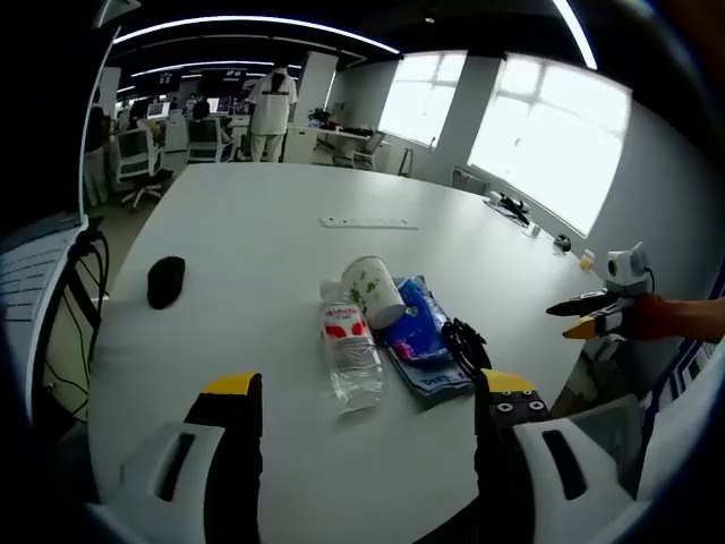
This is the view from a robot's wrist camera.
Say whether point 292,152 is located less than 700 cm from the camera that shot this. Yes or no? Yes.
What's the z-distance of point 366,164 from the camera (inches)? Close to 125.9 in.
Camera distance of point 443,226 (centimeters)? Around 78.0 cm.
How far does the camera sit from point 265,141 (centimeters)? It's roughly 230.0 cm from the lens.
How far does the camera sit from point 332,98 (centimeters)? It's roughly 515.0 cm from the lens.
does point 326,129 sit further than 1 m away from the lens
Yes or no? Yes.
